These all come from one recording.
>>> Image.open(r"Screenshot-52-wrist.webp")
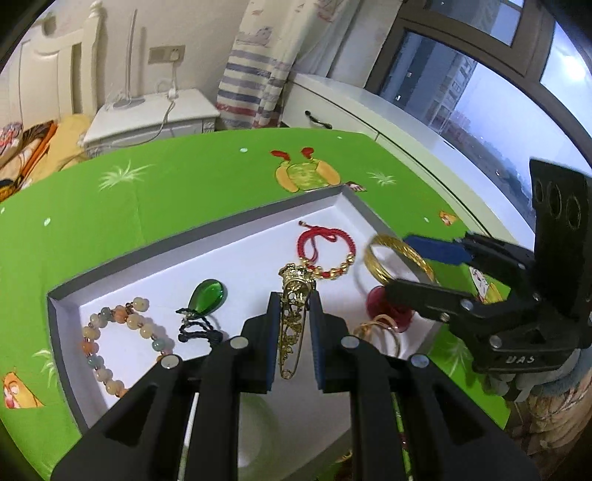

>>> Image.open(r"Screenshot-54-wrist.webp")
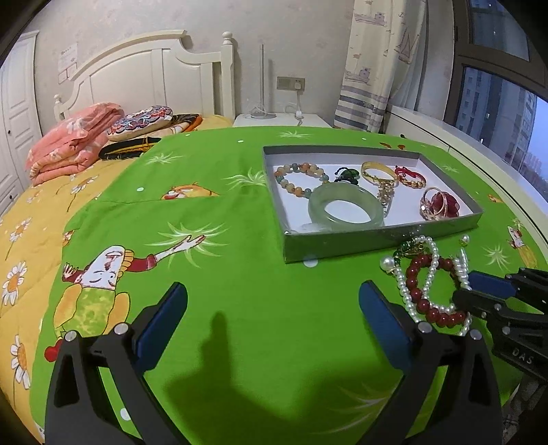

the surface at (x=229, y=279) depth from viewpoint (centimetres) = 16
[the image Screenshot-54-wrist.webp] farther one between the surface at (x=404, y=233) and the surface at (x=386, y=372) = surface at (x=404, y=233)
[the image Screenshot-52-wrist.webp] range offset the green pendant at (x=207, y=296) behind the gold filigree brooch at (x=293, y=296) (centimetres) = 2
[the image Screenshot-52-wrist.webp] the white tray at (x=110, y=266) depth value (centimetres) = 12
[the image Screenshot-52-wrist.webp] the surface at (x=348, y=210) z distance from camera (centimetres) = 24
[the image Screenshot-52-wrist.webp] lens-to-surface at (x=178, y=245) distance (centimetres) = 15
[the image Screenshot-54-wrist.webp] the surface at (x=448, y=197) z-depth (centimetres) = 21
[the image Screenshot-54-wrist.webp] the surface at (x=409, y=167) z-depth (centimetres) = 32
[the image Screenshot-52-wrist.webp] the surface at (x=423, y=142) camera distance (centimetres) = 42
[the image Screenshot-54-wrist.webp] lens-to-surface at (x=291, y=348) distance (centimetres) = 12
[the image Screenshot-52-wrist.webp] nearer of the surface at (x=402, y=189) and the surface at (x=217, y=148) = surface at (x=217, y=148)
